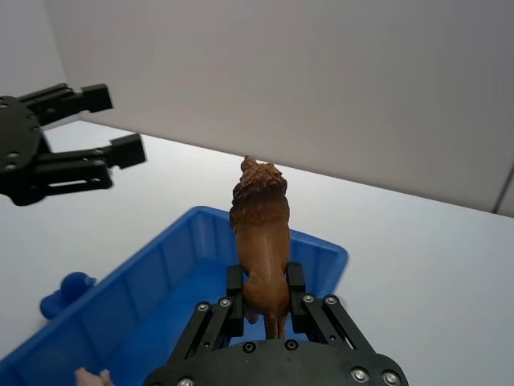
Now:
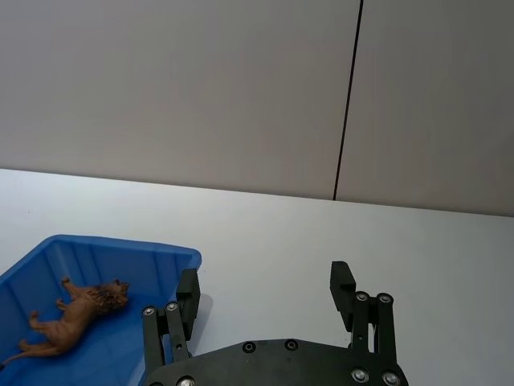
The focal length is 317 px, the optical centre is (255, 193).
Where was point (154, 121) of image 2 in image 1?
[294, 101]
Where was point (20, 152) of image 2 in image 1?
[165, 122]
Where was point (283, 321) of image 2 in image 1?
[432, 350]
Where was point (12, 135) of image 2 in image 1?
[162, 106]
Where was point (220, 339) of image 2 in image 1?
hidden
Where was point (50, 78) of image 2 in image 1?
[202, 53]
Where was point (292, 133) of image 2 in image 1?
[456, 127]
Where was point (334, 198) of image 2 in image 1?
[495, 211]
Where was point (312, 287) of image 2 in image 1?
[470, 317]
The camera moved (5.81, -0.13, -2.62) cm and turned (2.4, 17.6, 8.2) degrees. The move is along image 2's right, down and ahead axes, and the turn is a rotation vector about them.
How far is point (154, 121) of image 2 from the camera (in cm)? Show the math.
Match in image 1: (294, 101)
Lens distortion: small
With the camera's turn undone = (294, 101) rotated by (-2.4, -17.6, -8.2) degrees = (183, 116)
Shift in x = 183 - 154 = 29 px
Pixels from centre = 183 - 255 = -72 px
Depth = (focal length * move right - pixels from centre * move ahead) / shift = (317 * 5.81 - (-72) * (-2.62)) / 29 = (1841.77 - 188.64) / 29 = 1653.13 / 29 = 57.0 cm
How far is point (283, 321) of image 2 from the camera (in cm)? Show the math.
Match in image 1: (432, 350)
Lens distortion: small
With the camera's turn undone = (432, 350) rotated by (-2.4, -17.6, -8.2) degrees = (341, 329)
Shift in x = 341 - 283 = 58 px
Pixels from centre = 341 - 255 = 86 px
Depth = (focal length * move right - pixels from centre * move ahead) / shift = (317 * 5.81 - 86 * (-2.62)) / 58 = (1841.77 - (-225.32)) / 58 = 2067.09 / 58 = 35.6 cm
